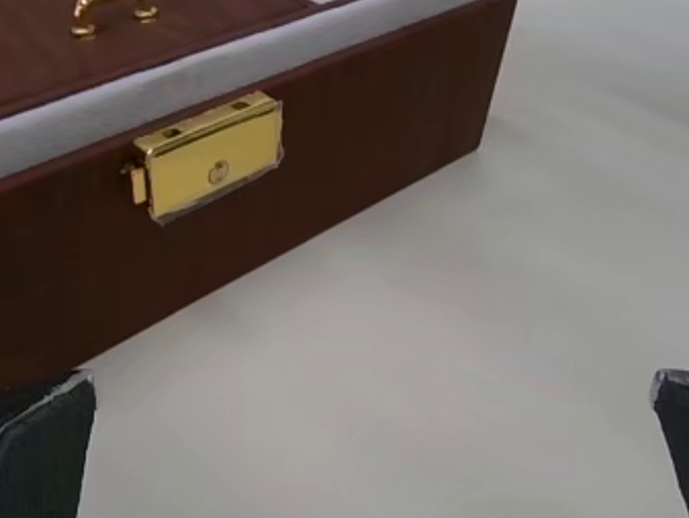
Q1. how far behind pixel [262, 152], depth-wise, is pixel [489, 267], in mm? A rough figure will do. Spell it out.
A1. thirty-nine millimetres

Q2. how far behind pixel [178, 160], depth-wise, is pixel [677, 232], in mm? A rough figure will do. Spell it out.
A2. seventy-six millimetres

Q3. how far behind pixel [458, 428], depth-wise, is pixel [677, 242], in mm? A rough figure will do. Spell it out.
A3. sixty-one millimetres

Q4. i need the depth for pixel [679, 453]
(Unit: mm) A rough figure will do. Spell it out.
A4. ninety-three millimetres

